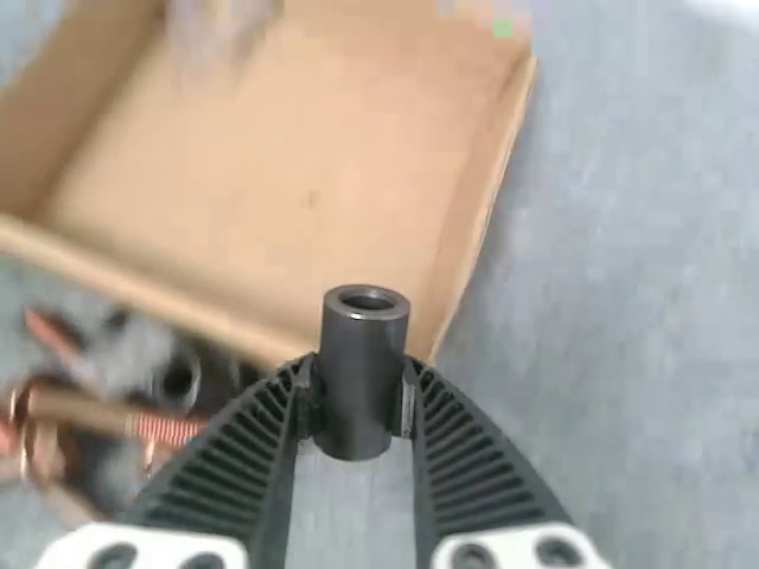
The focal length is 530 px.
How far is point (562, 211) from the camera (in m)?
0.258
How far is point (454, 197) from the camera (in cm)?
24.7
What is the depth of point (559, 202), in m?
0.260
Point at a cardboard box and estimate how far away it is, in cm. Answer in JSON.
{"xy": [317, 165], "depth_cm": 23.8}
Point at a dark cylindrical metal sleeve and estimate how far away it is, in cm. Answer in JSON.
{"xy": [364, 319], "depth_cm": 10.6}
